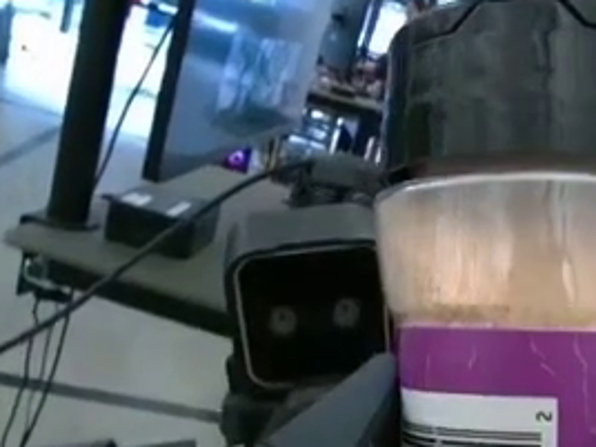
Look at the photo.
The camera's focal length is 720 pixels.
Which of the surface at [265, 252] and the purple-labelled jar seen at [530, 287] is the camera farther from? The surface at [265, 252]
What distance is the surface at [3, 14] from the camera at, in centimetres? About 574.4 centimetres
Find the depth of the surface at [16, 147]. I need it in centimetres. About 466.1 centimetres
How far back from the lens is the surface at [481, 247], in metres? About 0.085 metres
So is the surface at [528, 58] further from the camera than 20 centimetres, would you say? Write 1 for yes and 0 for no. 0
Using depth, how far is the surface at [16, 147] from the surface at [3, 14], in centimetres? About 157.5 centimetres
